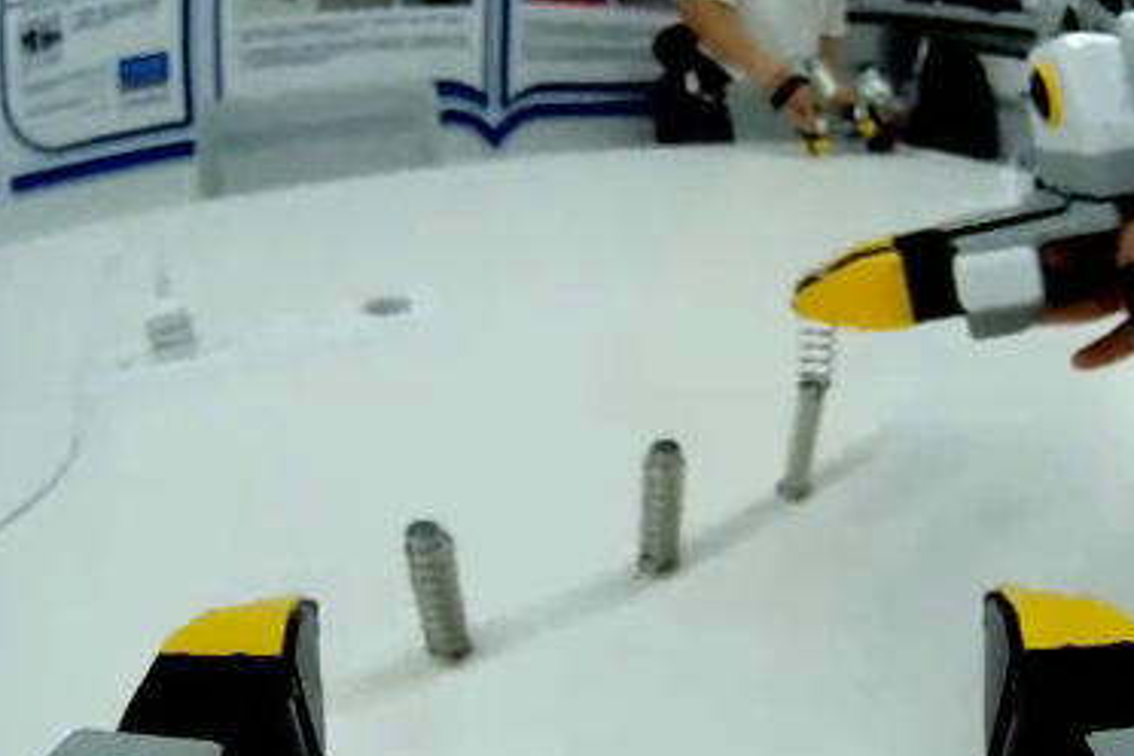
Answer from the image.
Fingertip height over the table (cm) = 9.2
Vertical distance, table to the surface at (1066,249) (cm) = 13.9
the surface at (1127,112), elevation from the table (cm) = 19.3
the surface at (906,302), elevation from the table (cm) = 10.9
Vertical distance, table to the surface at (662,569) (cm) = 0.0
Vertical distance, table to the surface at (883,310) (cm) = 10.4
